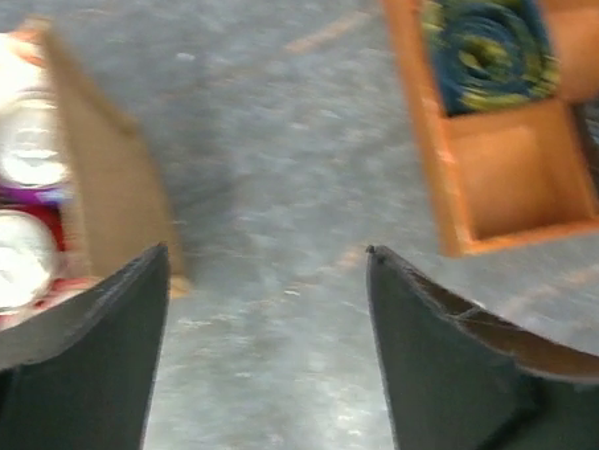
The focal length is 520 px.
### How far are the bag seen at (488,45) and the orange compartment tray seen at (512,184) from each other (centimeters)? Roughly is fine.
10

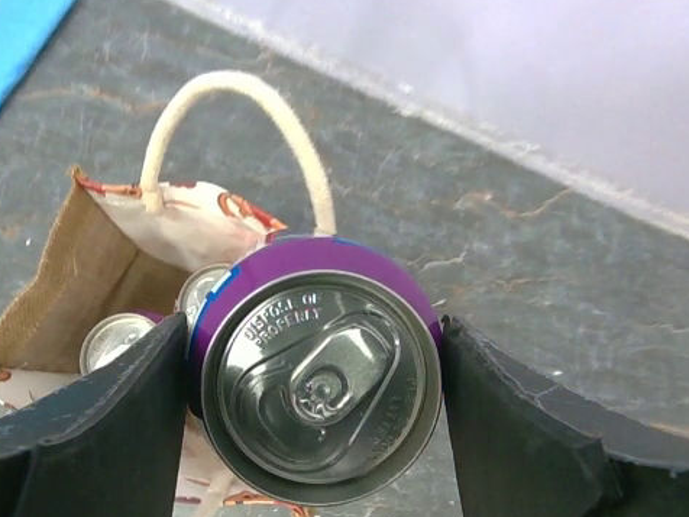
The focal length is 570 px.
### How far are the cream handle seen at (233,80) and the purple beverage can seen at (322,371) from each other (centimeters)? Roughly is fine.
16

